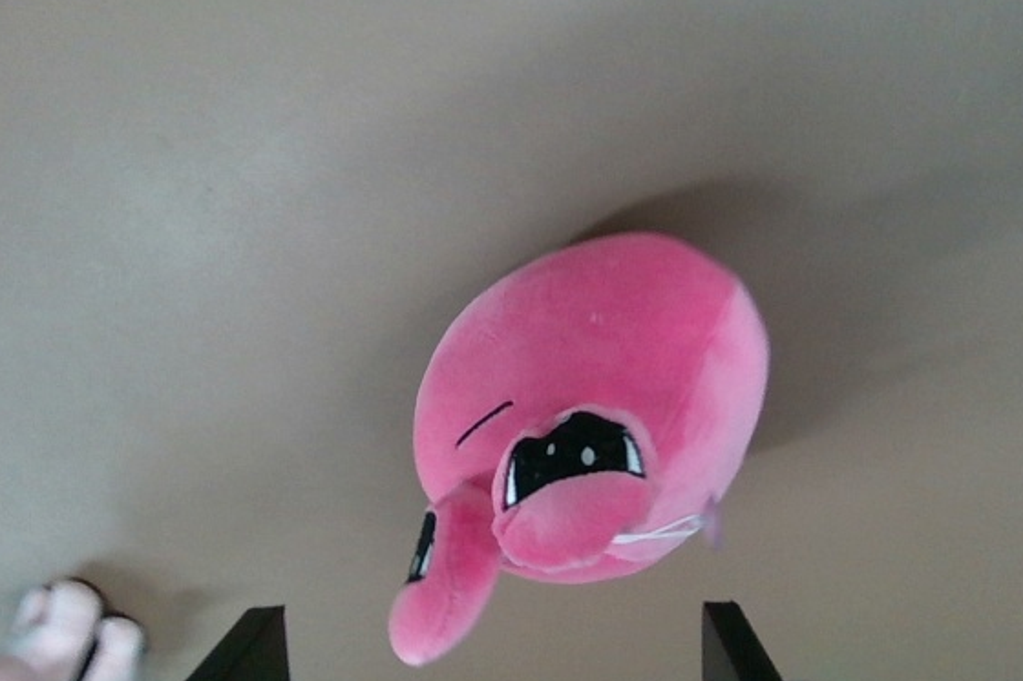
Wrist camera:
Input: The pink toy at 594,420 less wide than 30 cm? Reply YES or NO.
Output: YES
